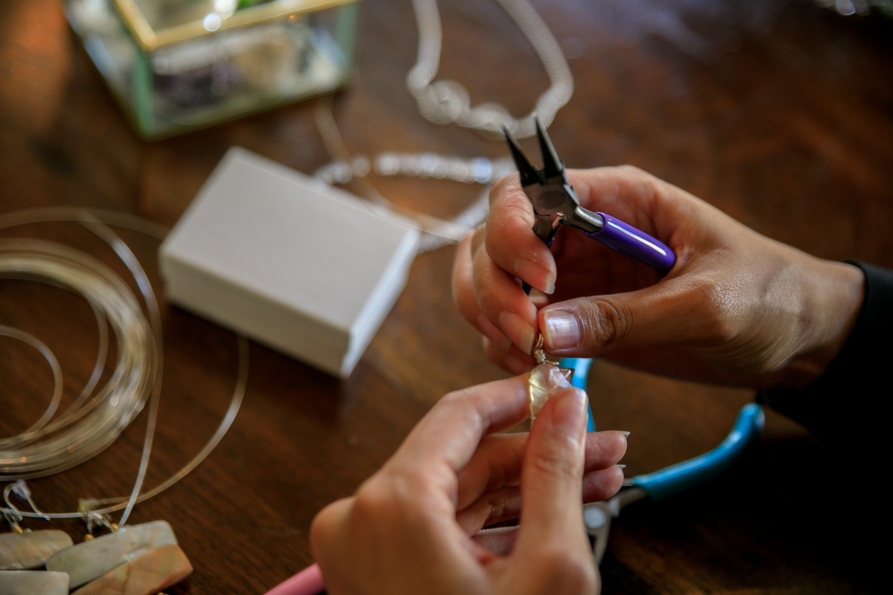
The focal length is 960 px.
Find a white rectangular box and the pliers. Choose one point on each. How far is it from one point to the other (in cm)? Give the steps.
White rectangular box: at (288, 261), depth ≈ 39.1 cm
Pliers: at (572, 214), depth ≈ 31.3 cm
Gap across the image ≈ 10.6 cm
Depth gap = 39.1 − 31.3 = 7.8 cm
Total distance = √(gap across the image² + depth gap²) = √(10.6² + 7.8²) = 13.2 cm
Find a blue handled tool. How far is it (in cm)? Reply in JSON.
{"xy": [664, 475], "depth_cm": 35.7}
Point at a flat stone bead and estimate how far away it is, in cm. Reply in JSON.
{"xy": [110, 551], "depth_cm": 32.7}
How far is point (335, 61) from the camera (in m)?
0.487
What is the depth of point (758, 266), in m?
0.342
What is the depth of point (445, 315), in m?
0.413
